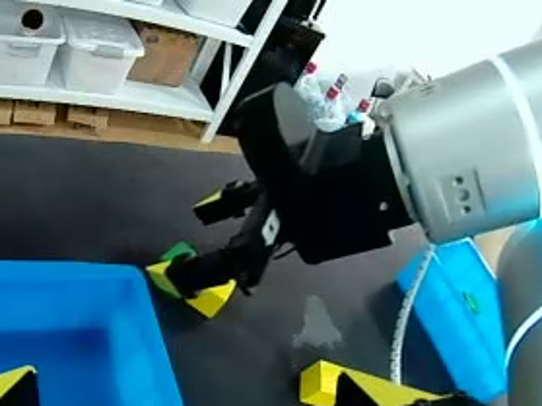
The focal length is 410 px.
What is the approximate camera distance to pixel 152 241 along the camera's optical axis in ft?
1.196

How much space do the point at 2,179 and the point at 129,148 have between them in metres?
0.155

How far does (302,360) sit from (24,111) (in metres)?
1.478

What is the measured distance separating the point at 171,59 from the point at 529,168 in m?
1.697

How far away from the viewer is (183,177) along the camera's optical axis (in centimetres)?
45.5

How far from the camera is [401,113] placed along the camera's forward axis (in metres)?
0.218

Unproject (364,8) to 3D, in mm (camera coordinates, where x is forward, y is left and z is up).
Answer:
(2447, -664, 1266)

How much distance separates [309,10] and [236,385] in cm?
184.9

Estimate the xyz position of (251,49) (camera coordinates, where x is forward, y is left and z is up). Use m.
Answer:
(1.643, 0.062, 0.645)

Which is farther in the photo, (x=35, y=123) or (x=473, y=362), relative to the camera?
(x=35, y=123)

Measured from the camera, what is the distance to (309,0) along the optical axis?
1.781 metres

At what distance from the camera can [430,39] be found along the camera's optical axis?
2.824 m

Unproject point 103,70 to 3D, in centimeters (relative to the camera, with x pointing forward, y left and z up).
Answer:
(141.9, 62.0, 51.9)

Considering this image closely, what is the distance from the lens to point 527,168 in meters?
0.183

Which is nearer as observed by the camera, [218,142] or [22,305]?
[22,305]

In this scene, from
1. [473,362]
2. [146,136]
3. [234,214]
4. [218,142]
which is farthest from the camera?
[218,142]

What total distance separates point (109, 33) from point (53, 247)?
54.21 inches

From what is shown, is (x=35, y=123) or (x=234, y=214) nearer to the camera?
(x=234, y=214)

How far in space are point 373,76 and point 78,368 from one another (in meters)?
2.979

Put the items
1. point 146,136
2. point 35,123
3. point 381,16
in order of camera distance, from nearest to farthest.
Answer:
point 35,123
point 146,136
point 381,16

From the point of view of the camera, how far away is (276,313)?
38.6 cm

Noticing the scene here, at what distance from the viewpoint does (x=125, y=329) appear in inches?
9.70

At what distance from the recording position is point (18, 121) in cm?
134.2
